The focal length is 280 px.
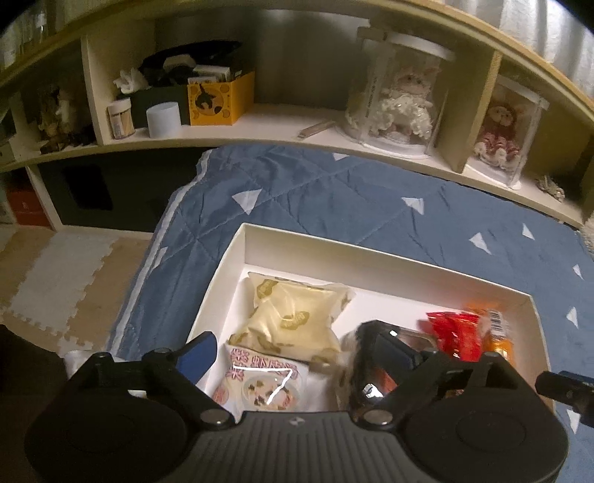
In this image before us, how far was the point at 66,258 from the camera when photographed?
0.534 m

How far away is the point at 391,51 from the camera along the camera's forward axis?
0.984 ft

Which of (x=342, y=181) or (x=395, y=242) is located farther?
(x=342, y=181)

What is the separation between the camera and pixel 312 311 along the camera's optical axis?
0.633 feet

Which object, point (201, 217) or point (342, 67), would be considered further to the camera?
point (342, 67)

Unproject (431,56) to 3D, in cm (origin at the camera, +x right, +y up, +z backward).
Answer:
(21.2, 33.6, -29.6)

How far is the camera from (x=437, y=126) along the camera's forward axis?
1.285 ft

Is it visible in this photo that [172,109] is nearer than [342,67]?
Yes

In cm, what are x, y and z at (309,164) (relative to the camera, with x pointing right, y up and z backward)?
(1.8, 14.6, -35.7)

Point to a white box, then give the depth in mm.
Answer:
(371,256), 220 mm

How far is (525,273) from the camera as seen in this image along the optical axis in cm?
29.1

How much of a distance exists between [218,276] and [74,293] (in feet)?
1.743

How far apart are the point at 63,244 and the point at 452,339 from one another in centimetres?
86.5

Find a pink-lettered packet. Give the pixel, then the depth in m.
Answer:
(260,383), 0.170 m

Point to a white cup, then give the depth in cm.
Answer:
(163,119), 39.0 cm

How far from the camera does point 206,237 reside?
0.867ft

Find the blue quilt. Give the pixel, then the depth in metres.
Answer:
(334, 201), 0.312 metres

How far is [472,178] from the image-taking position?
1.305ft

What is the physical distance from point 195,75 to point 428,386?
1.744 feet

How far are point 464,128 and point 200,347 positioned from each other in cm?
48.2

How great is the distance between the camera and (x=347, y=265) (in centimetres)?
23.0

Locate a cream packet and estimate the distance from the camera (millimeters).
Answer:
(293, 316), 190 millimeters

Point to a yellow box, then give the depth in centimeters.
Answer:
(219, 97), 40.2 centimeters
